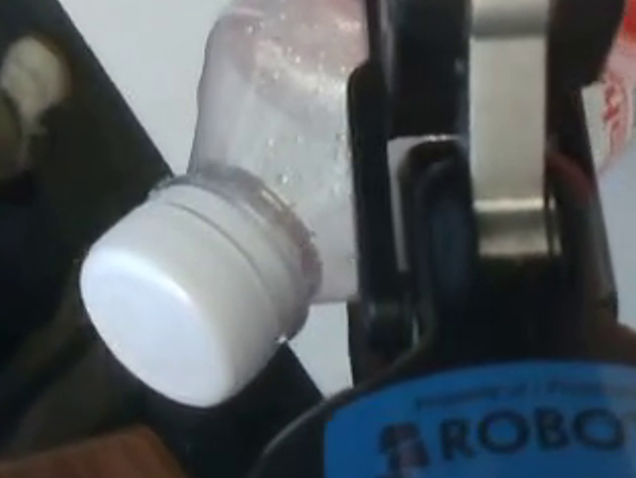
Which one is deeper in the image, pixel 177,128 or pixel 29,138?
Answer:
pixel 29,138
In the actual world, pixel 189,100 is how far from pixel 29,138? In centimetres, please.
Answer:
126.9
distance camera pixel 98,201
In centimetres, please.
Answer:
185.8
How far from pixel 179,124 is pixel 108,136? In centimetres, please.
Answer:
122.0
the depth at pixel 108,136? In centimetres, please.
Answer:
179.2
